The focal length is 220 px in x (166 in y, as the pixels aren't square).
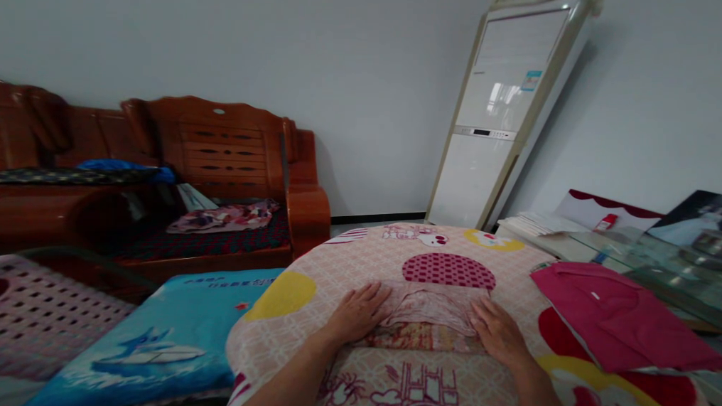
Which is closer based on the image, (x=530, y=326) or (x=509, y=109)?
(x=530, y=326)

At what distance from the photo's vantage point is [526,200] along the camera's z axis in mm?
1386

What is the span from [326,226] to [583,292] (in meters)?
0.856

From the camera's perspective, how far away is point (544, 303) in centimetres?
43.8

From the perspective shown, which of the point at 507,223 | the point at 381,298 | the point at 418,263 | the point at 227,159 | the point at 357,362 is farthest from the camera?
the point at 227,159

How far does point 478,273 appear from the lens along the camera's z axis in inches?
21.67

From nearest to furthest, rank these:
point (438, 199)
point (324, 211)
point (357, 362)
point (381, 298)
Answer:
1. point (357, 362)
2. point (381, 298)
3. point (324, 211)
4. point (438, 199)

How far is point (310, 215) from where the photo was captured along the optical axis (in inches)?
37.38

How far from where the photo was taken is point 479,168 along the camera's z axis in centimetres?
170.4

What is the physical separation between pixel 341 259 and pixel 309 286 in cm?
12.1

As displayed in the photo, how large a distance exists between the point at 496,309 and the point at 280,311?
0.431 m

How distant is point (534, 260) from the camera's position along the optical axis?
612 mm

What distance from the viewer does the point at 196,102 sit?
1209 mm

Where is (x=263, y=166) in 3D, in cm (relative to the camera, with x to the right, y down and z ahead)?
(-48.5, -24.8, 133.1)

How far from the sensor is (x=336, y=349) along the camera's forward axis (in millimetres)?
340

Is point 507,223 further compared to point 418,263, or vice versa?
point 507,223

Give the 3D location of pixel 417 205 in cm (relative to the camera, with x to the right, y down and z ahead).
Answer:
(46.6, 2.1, 178.5)

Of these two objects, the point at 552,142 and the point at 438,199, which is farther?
the point at 438,199

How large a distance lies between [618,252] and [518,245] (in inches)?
15.57

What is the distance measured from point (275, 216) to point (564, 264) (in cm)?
118.3

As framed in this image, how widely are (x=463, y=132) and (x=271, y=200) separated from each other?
1254 millimetres

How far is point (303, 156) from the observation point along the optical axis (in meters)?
1.349

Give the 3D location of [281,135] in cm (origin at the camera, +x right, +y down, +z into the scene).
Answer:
(-38.6, -45.0, 130.0)
